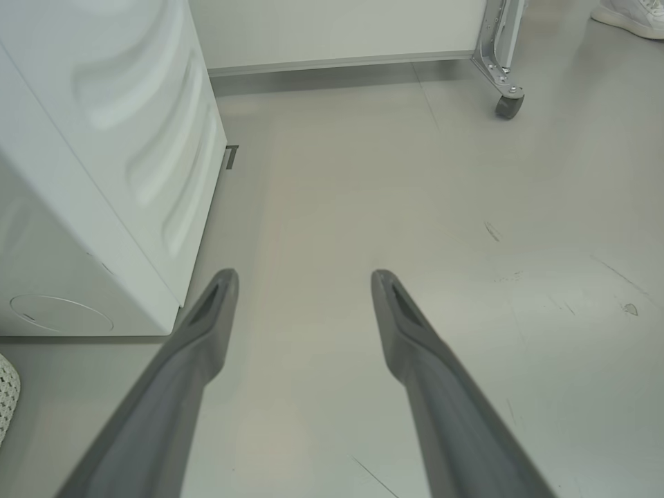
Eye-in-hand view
Q: distance from camera to pixel x=514, y=107, in centimetres? Number only.
A: 79.9
Q: What's the extra depth of pixel x=629, y=310 beyond pixel x=77, y=34, in centimetres? Number only.
A: 19.8
Q: Measured from the camera, is pixel x=469, y=332 farther than pixel x=581, y=32? Yes or no?
A: no
Q: Depth of pixel x=128, y=347 from the viewer, in centimetres? Number only.
A: 43.2
Q: depth from camera for pixel x=276, y=21
I need it in centimetres. Number only.
A: 80.8
